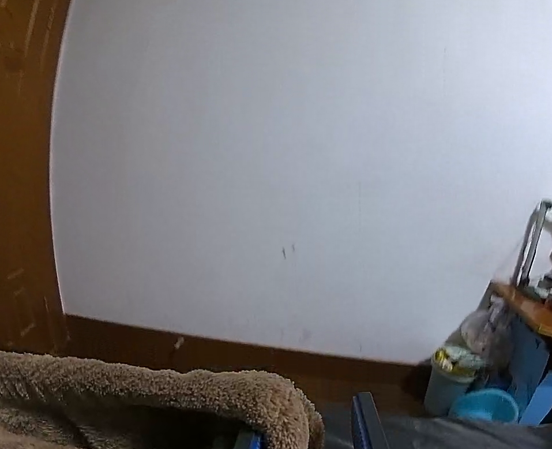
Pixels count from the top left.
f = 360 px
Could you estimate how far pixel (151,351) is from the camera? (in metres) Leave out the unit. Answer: 1.67
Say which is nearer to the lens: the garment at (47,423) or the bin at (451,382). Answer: garment
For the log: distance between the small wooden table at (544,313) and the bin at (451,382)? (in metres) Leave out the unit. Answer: 0.50
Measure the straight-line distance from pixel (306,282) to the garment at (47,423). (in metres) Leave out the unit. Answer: 1.43
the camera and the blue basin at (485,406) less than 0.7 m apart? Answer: No
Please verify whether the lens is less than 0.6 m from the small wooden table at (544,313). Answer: No
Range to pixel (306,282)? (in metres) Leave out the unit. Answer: 1.49
